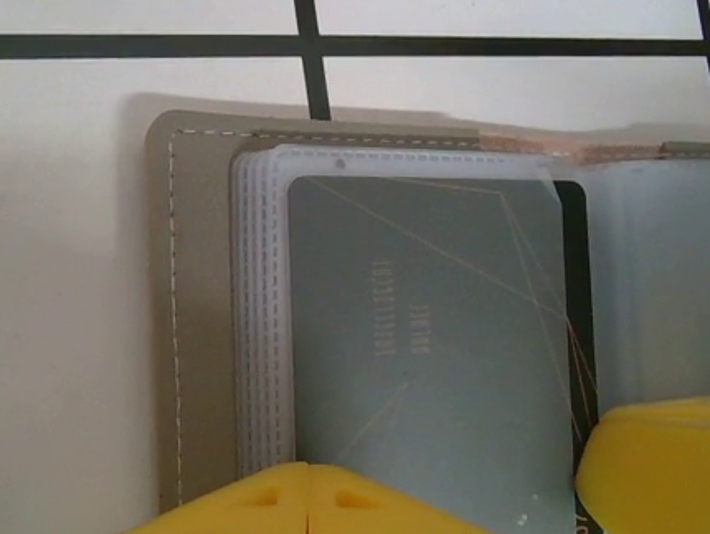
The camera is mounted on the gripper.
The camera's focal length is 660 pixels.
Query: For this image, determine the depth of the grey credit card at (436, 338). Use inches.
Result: 4.2 inches
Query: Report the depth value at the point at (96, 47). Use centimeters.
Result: 10.0 centimeters
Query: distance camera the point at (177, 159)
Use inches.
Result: 4.1 inches
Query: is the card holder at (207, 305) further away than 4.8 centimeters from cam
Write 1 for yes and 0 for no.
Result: 1
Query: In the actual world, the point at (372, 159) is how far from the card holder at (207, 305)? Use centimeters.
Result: 3.5 centimeters
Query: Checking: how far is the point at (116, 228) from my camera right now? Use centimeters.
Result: 9.9 centimeters
